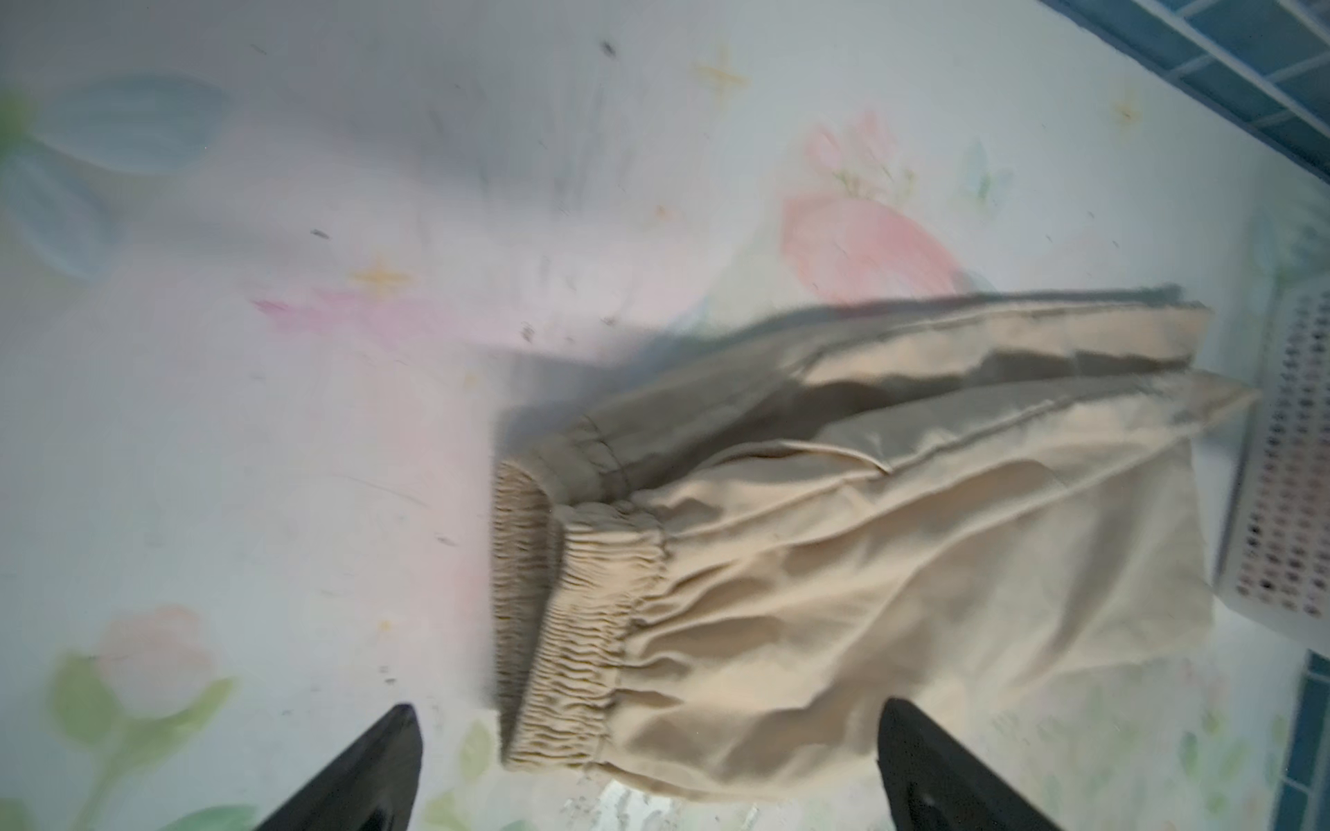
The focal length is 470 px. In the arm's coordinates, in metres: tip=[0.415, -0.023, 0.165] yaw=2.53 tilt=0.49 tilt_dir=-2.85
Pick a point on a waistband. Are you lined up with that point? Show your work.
Waistband: at (569, 618)
Spot straight below the gripper: (567, 571)
Offset right in the image ≈ 0.001 m
Offset up in the image ≈ -0.021 m
Image right, in the arm's axes = (cos(yaw), sin(yaw)) = (cos(2.53), sin(2.53)) = (-0.819, 0.574)
Image up, in the arm's axes = (-sin(yaw), cos(yaw)) = (-0.574, -0.819)
Move = offset right × image right + offset up × image up = 0.001 × (-0.819, 0.574) + (-0.021) × (-0.574, -0.819) = (0.011, 0.018) m
Goal = tip + move = (0.415, -0.023) + (0.011, 0.018) = (0.426, -0.005) m
Distance to move = √(0.011² + 0.018²) = 0.021 m
Lined up (within 0.02 m)? 0.021 ≥ 0.02, so no
